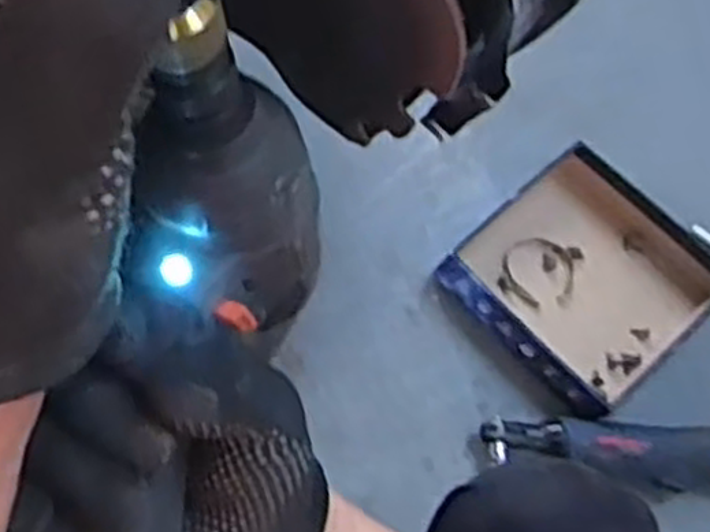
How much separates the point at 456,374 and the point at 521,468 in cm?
52.0

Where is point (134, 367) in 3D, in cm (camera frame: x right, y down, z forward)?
(-6.5, 3.0, 27.9)

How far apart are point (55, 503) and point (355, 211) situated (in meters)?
0.76

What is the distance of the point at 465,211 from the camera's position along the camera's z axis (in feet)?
3.48

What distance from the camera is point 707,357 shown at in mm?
1080

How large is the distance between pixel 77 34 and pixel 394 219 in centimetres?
90.8

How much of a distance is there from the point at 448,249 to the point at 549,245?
0.11 meters

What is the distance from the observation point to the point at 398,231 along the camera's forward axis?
40.95 inches

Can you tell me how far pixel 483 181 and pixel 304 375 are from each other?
11.33 inches

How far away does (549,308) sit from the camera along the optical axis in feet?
3.51

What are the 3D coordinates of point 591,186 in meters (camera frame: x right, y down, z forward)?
(0.234, -0.087, 1.102)

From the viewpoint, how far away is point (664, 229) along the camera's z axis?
109.4 centimetres

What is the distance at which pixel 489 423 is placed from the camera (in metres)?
0.97

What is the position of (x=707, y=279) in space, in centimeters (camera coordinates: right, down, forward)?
(33.4, 0.8, 108.6)

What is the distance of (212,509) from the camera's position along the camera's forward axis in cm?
32.8

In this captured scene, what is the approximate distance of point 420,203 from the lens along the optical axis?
1.05 meters

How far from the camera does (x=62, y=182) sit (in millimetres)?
152
